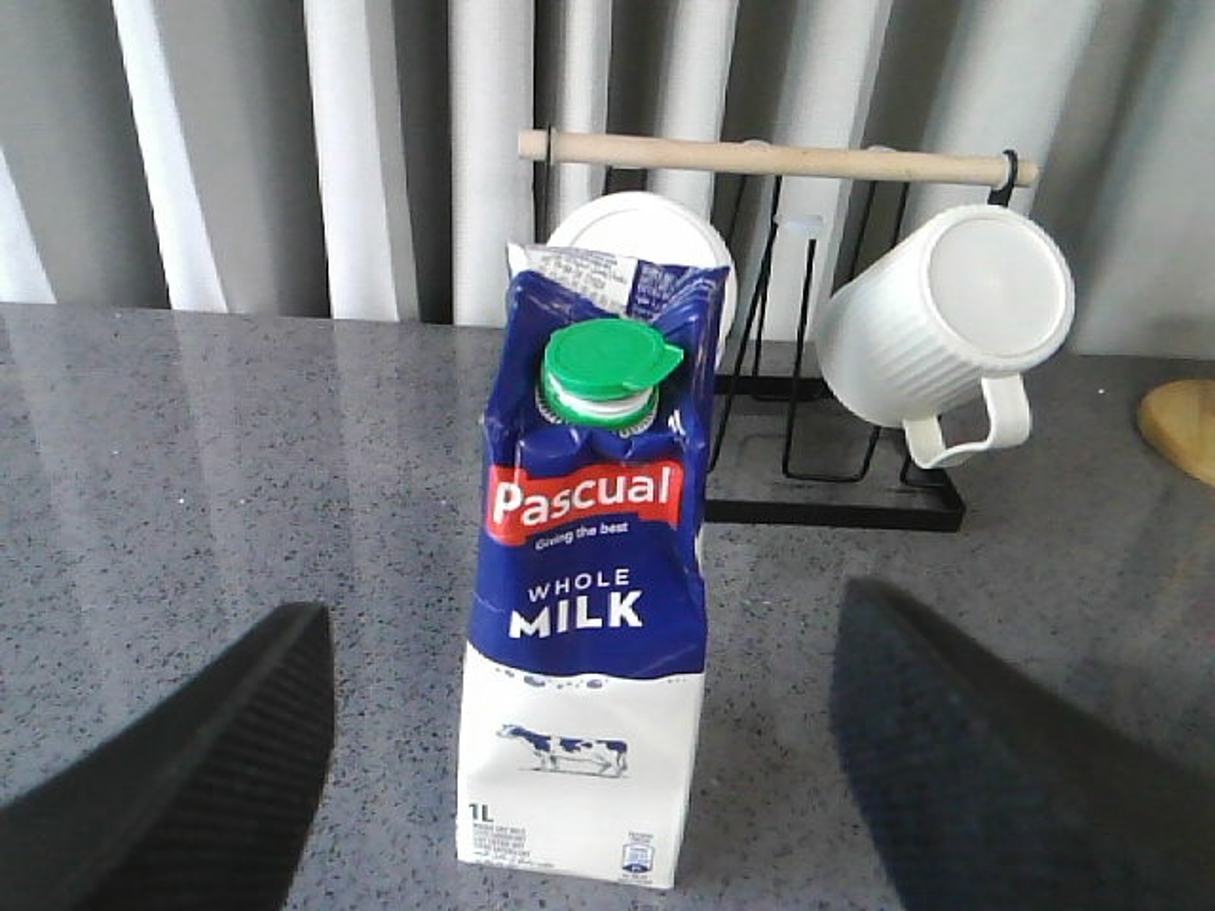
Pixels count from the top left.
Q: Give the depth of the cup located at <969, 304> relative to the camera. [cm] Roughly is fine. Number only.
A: 39
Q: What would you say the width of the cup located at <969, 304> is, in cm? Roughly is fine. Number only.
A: 11
